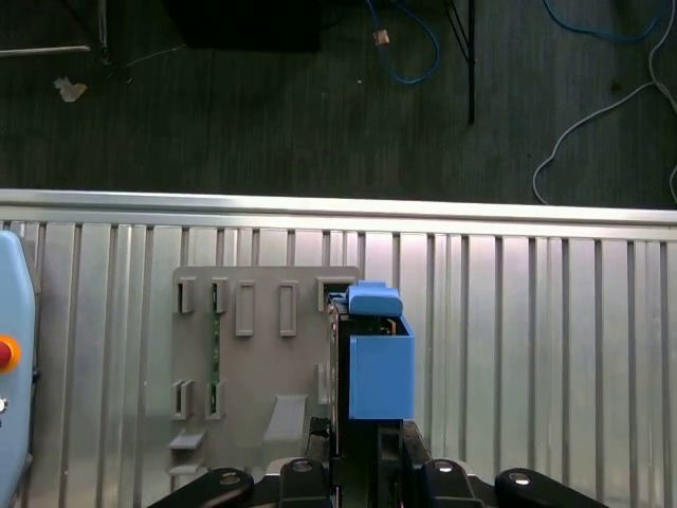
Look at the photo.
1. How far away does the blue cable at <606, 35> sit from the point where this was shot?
136.0 cm
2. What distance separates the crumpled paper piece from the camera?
127.7 cm
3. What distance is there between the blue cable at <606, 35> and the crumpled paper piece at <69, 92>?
172.9 cm
